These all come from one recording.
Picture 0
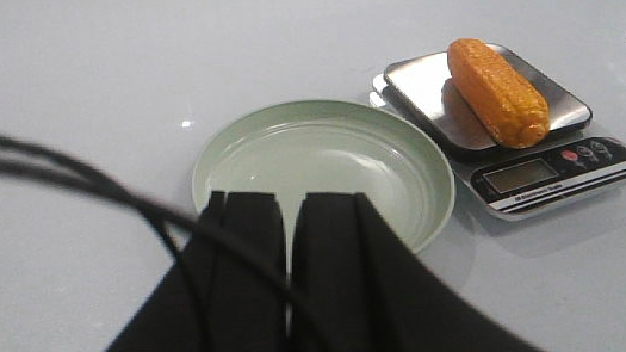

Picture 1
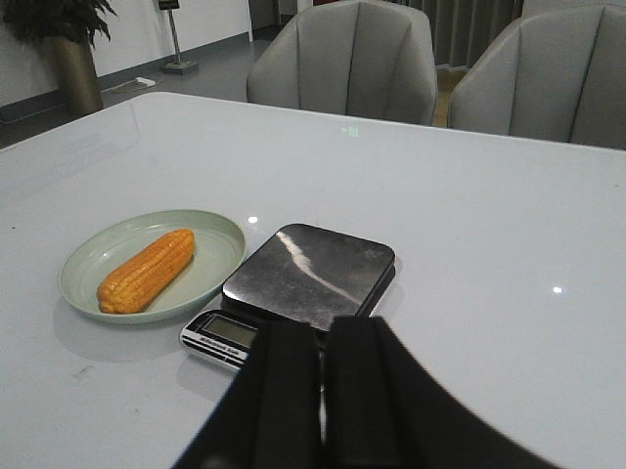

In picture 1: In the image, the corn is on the left.
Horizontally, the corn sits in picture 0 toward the right.
